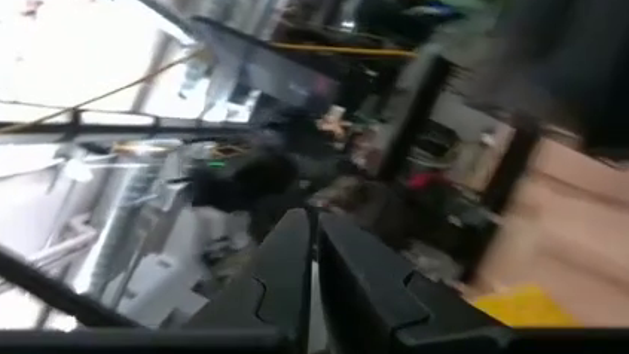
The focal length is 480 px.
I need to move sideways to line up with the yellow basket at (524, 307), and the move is 8.0 inches to the right.
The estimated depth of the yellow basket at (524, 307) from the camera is 16.0 inches.
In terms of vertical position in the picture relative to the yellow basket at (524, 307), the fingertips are further up.
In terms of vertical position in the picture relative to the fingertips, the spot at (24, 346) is further down.
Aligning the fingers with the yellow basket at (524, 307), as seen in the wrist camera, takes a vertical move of 8.6 inches down.
